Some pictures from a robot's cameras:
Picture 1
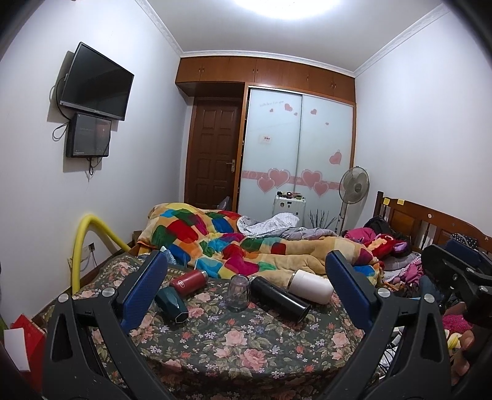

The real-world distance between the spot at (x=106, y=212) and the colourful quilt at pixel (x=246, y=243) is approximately 120.4 centimetres.
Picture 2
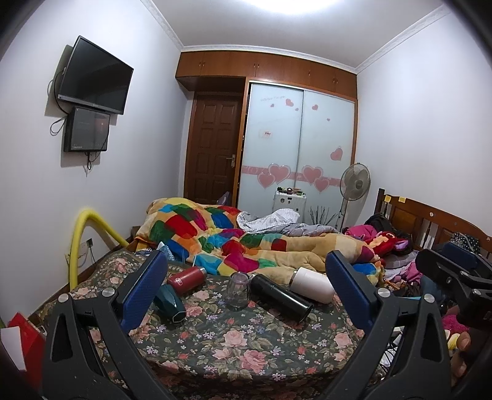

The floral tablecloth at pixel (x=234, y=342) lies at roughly 33.9 centimetres from the camera.
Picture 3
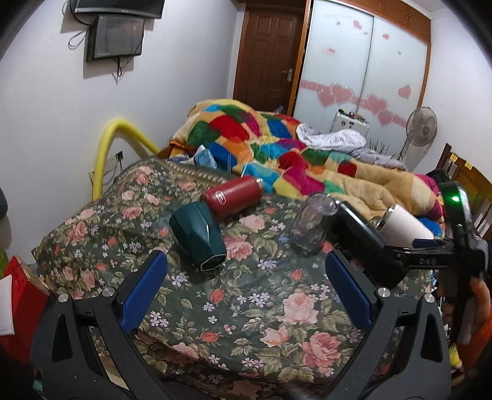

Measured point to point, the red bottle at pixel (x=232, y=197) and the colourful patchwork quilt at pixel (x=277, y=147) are 56.5 centimetres apart.
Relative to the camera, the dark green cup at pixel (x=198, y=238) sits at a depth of 24.1 centimetres.
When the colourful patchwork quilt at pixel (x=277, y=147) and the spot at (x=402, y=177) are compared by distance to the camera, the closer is the spot at (x=402, y=177).
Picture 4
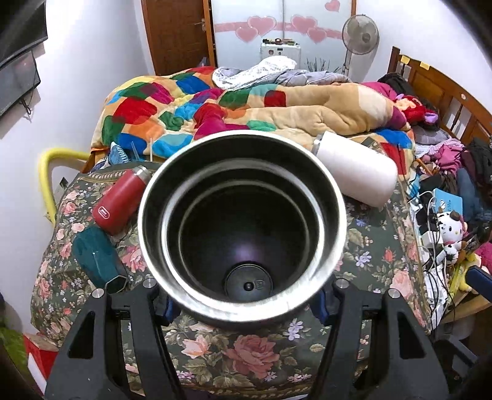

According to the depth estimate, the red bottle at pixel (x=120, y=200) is 25.0 centimetres from the camera.
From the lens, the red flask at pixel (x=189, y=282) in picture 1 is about 49.7 centimetres away.
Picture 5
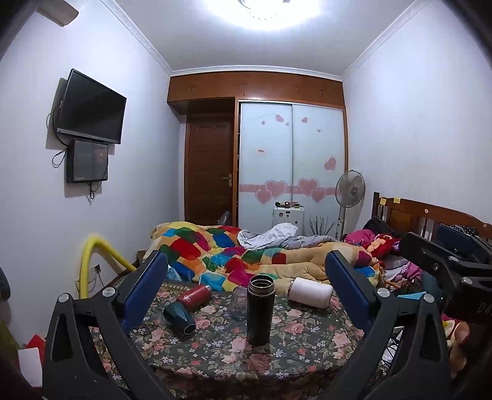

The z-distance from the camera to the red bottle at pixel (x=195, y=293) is 53.0 centimetres.
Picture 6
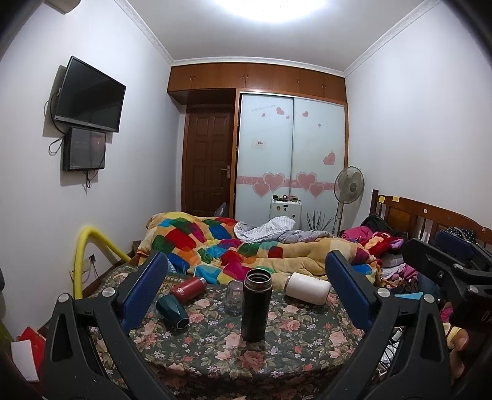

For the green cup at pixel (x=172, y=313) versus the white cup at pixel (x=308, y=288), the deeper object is the white cup.
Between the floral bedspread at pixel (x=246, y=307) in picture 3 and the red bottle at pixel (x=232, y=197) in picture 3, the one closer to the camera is the floral bedspread.
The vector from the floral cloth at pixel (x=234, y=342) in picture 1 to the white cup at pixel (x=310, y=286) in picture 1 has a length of 27.0 centimetres.
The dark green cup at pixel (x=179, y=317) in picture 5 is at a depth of 40.9 centimetres.
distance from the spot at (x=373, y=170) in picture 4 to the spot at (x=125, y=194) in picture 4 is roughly 37.0 centimetres
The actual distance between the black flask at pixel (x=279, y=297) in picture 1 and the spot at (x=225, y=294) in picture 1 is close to 17.2 centimetres.
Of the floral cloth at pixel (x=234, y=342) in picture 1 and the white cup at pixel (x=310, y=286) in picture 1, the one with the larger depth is the white cup.
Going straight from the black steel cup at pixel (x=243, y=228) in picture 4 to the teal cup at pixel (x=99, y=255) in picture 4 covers 21.0 centimetres.
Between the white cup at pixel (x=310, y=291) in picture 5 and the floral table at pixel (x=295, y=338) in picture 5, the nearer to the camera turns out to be the floral table.
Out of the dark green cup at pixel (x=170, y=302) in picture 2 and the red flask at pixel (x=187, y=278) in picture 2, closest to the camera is the dark green cup.
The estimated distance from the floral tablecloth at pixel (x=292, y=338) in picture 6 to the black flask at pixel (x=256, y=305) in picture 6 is 17.7 centimetres.
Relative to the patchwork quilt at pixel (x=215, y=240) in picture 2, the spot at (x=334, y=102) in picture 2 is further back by 108.0 centimetres.
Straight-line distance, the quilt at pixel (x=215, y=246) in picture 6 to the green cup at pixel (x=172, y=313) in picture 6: 72.0 centimetres.
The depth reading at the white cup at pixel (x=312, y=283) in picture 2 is 47.6 centimetres.
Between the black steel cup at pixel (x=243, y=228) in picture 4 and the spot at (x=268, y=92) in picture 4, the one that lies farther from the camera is the spot at (x=268, y=92) in picture 4.
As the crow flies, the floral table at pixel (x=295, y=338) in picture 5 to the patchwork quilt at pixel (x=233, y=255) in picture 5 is 70.2 centimetres.
